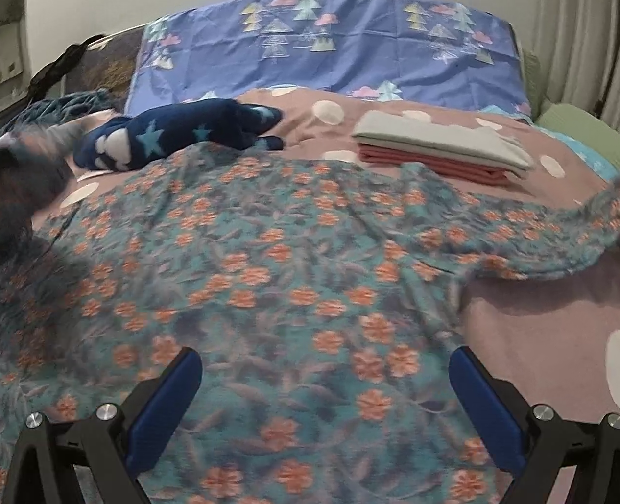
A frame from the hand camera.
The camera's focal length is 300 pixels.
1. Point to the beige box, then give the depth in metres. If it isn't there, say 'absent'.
absent
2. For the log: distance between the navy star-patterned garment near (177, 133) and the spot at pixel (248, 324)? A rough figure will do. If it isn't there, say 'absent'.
0.31 m.
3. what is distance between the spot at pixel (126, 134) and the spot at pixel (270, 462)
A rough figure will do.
0.47 m.
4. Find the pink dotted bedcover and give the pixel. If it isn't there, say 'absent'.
(569, 324)
